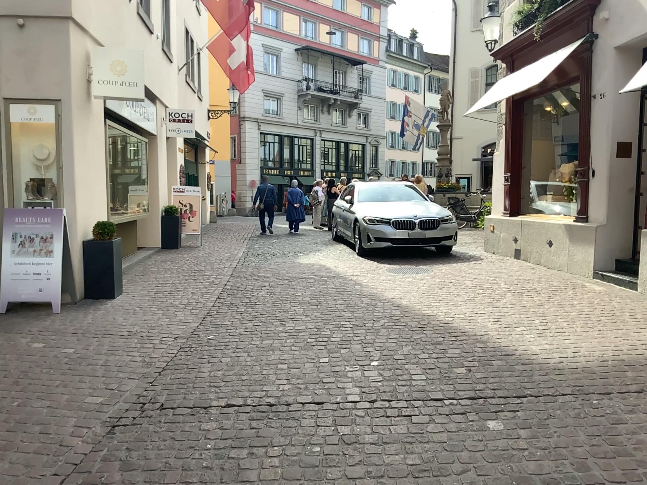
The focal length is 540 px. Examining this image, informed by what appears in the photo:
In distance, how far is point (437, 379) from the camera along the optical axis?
3.62 metres

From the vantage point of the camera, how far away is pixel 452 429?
2891 millimetres

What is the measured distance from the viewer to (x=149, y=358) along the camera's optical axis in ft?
14.2

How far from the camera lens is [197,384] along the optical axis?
3.75 meters

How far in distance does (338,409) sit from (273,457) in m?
0.65

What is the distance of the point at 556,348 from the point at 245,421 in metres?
2.43

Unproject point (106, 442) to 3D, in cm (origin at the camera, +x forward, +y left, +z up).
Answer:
(293, 115, -108)

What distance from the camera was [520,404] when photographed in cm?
314

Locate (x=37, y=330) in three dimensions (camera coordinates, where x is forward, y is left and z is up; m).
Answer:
(4.98, 2.59, -0.81)

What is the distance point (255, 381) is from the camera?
3744 mm

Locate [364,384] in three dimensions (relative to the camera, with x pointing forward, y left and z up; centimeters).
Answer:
(360, -30, -94)

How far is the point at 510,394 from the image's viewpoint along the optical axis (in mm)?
3293

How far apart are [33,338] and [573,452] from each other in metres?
4.32

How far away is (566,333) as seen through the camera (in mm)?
4441

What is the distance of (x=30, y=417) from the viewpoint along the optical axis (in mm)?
3215
